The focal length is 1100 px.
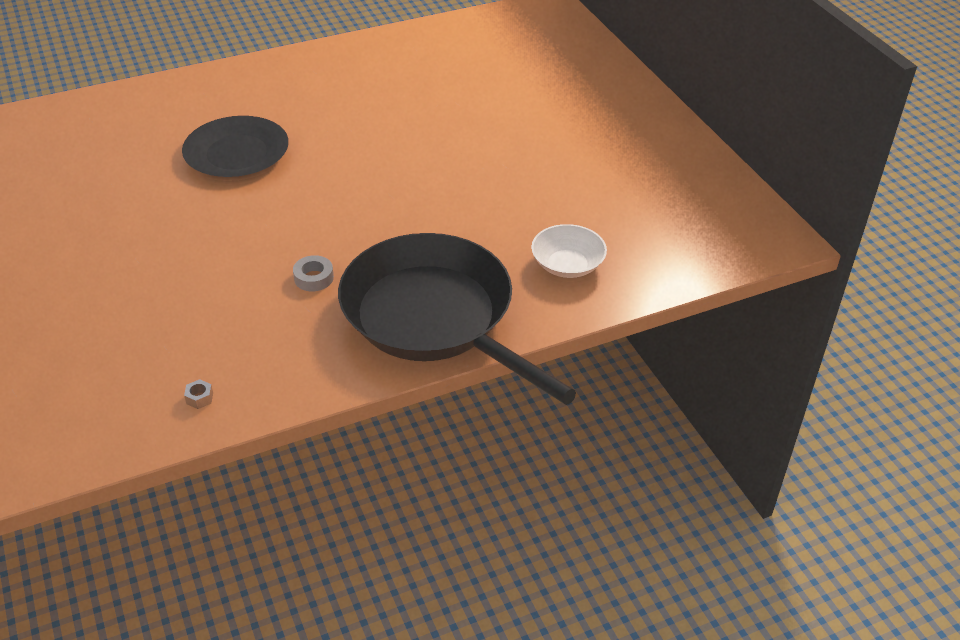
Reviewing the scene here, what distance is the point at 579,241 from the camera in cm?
164.5

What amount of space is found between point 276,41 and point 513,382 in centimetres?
155.5

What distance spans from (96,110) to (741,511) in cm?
138.5

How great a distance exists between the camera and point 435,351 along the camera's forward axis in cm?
144.3

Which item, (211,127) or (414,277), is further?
(211,127)

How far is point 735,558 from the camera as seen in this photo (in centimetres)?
203.1

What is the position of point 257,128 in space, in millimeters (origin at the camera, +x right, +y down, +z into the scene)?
(-374, -322, 1854)

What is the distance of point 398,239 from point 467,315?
0.160 m

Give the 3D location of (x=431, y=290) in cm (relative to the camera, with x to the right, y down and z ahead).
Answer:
(-6.9, -4.2, 157.9)

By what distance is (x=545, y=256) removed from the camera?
1629 mm

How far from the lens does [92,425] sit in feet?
4.587

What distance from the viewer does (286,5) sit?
11.483 ft

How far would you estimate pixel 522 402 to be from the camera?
2302mm

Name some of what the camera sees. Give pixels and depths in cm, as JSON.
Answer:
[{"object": "pan", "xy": [435, 302], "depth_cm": 156.1}, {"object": "nut", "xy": [196, 389], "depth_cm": 143.4}]

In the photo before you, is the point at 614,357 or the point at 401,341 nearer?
the point at 401,341

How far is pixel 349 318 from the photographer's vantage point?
4.863ft

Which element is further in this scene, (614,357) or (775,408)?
(614,357)

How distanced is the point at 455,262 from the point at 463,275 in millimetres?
23
